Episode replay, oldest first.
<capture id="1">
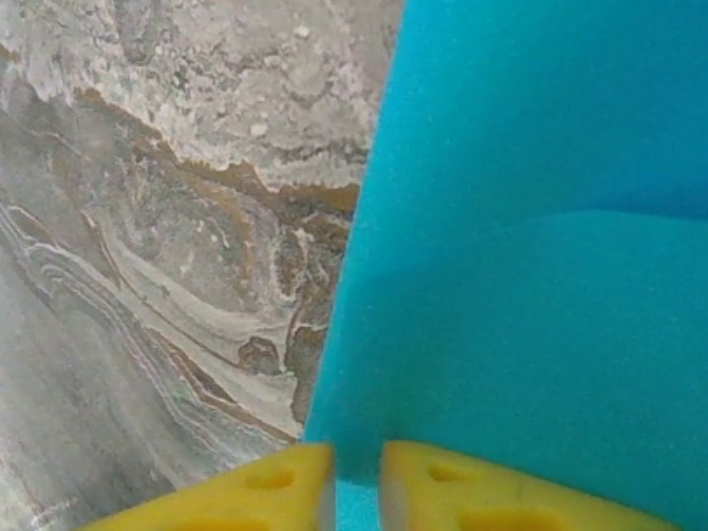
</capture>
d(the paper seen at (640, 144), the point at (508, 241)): 18 millimeters
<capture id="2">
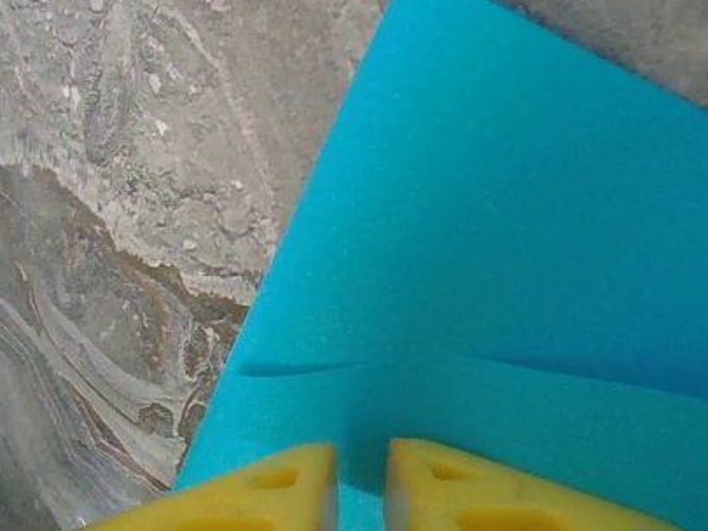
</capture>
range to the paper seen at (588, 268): 73 millimeters
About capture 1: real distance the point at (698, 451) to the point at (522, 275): 24 millimeters
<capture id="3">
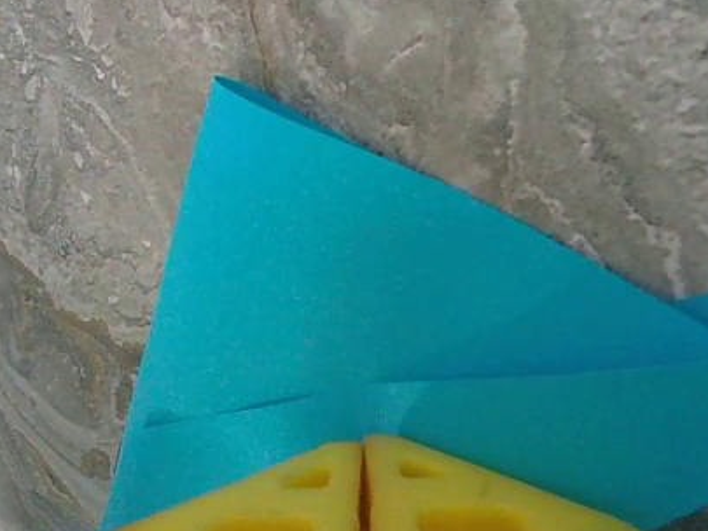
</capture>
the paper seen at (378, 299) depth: 88 millimeters
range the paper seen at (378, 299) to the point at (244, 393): 30 millimeters
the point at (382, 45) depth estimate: 83 millimeters
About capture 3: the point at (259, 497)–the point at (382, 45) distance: 54 millimeters
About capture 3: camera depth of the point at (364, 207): 86 millimeters
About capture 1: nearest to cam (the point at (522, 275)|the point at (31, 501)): the point at (522, 275)
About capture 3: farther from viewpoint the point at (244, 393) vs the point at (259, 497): the point at (244, 393)
